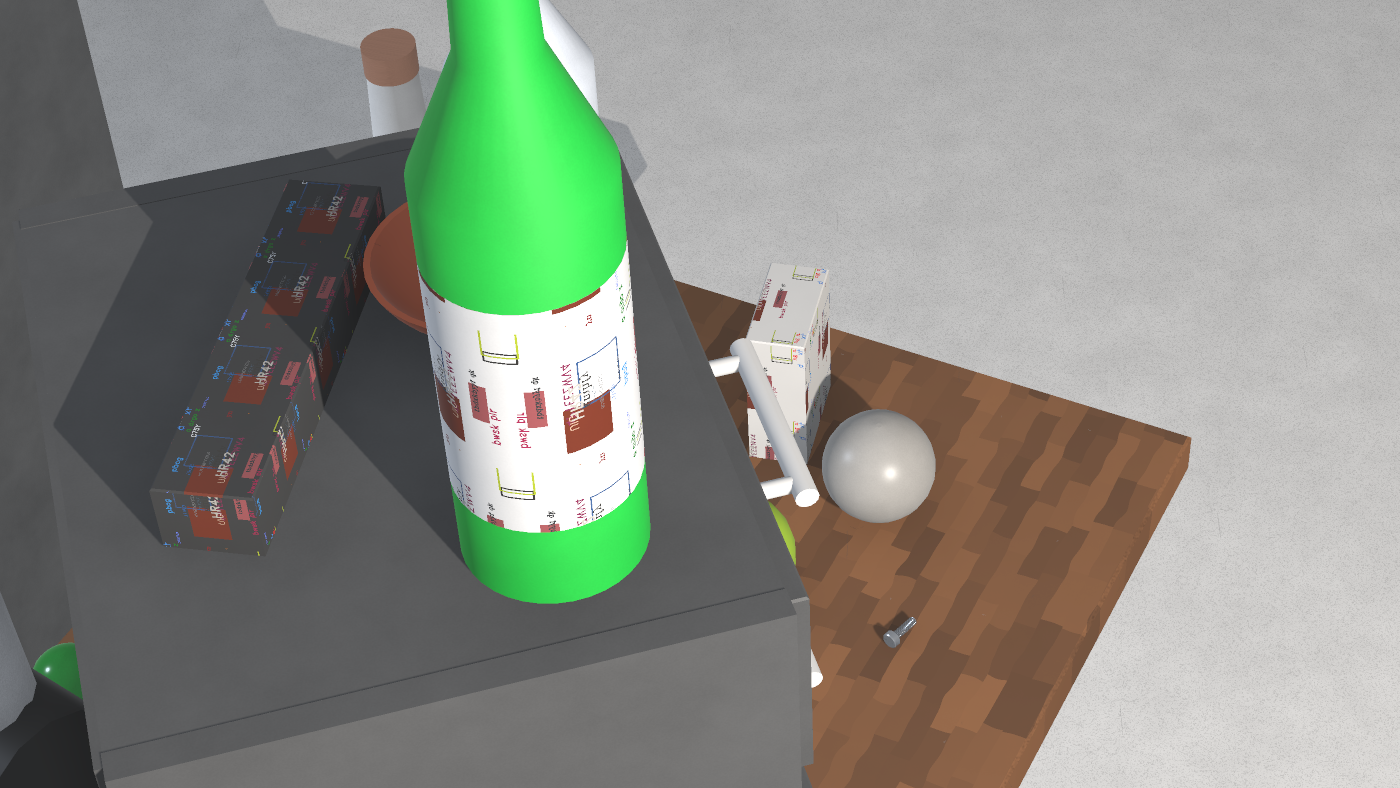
Can you tell how far the box at 269,373 is from the camera? About 4 feet.
How far is the bolt at 899,632 from me, looking through this camera? About 5 feet.
Let me know the depth of the ball at 878,466. About 5 feet.
